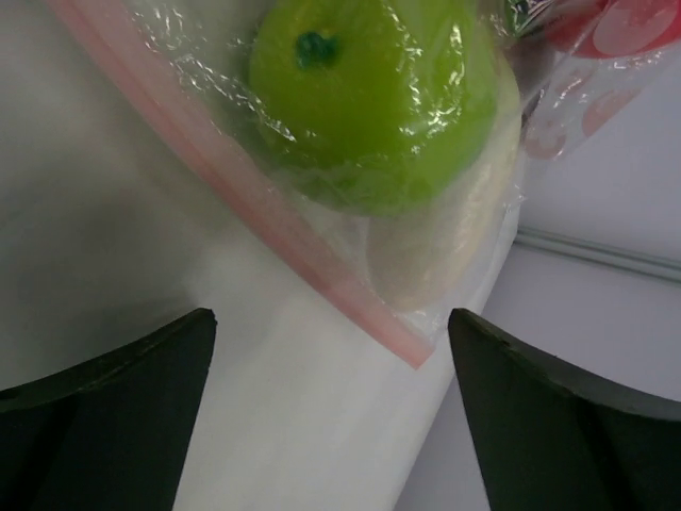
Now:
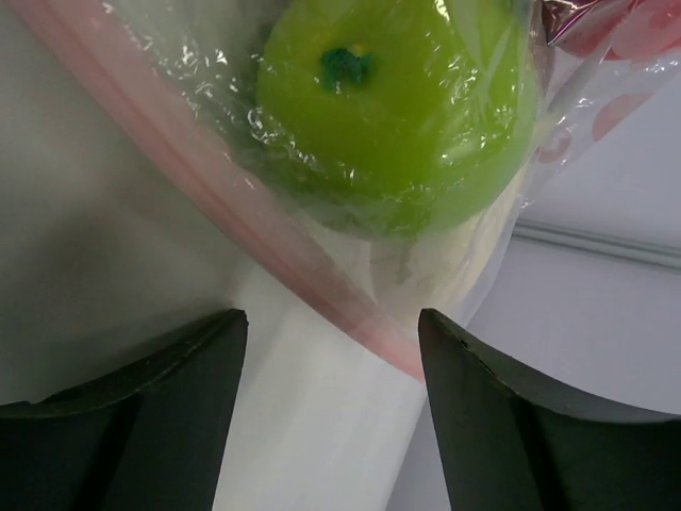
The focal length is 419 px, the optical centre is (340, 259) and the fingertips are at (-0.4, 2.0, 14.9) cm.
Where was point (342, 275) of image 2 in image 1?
[330, 249]
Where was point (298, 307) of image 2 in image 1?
[300, 289]
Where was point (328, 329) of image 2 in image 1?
[330, 313]
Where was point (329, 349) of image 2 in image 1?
[332, 334]
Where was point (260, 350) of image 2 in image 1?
[253, 338]
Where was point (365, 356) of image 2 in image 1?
[370, 344]
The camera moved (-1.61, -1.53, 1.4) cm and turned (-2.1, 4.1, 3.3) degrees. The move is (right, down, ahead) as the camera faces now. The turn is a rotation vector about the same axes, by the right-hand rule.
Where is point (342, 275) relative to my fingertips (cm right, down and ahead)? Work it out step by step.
Same point in image 1: (330, 249)
Lens distortion: small
Corrected for the turn = (330, 249) rotated by (2.1, -4.1, -3.3) degrees = (299, 235)
Parallax in x = 299 - 342 = -43 px
Pixels from centre = 299 - 340 = -41 px
Depth = (focal length * move right - pixels from centre * move ahead) / parallax = (419 * (-1.61) - (-41) * 1.4) / (-43) = (-674.59 - (-57.4)) / (-43) = -617.19 / (-43) = 14.4 cm
Right of the camera = (x - centre x) * depth / focal length = (342 - 340) * 14.4 / 419 = 0.1 cm
Down from the camera = (y - centre y) * depth / focal length = (275 - 259) * 14.4 / 419 = 0.5 cm
From the fingertips = (right, down, depth) - fingertips = (0.1, 0.5, 14.4) - (-0.4, 2.0, 14.9) = (0.5, -1.5, -0.5) cm
If I closed now, would that point be between the fingertips? maybe
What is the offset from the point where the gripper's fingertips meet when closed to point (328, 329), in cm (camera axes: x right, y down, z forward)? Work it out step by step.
Same point in image 1: (330, 313)
Lens distortion: small
Corrected for the turn = (330, 313) rotated by (2.1, -4.1, -3.3) degrees = (303, 299)
Parallax in y = 299 - 329 = -30 px
Pixels from centre = 299 - 259 = 40 px
Depth = (focal length * move down - pixels from centre * move ahead) / parallax = (419 * (-1.53) - 40 * 1.4) / (-30) = (-641.07 - 56) / (-30) = -697.07 / (-30) = 23.2 cm
Right of the camera = (x - centre x) * depth / focal length = (328 - 340) * 23.2 / 419 = -0.7 cm
Down from the camera = (y - centre y) * depth / focal length = (329 - 259) * 23.2 / 419 = 3.9 cm
From the fingertips = (right, down, depth) - fingertips = (-0.7, 3.9, 23.2) - (-0.4, 2.0, 14.9) = (-0.3, 1.9, 8.3) cm
If I closed now, would that point be between the fingertips? no
